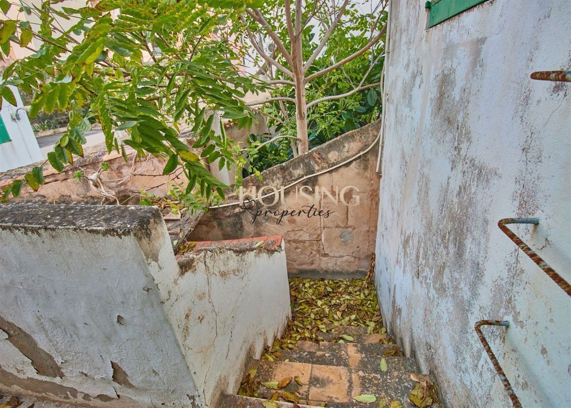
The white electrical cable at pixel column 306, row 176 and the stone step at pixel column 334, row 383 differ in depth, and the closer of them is the stone step.
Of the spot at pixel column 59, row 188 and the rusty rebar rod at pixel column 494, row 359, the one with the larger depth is the spot at pixel column 59, row 188.
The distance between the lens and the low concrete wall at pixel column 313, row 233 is 3.2 meters.
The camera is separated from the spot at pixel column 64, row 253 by 1.1 meters.
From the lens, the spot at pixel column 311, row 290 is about 3.2 meters away.
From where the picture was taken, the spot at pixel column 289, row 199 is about 3.1 meters away.
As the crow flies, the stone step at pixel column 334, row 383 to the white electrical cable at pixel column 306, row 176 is 1.6 meters.
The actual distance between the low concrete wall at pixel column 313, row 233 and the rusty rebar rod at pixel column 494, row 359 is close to 2.2 meters.
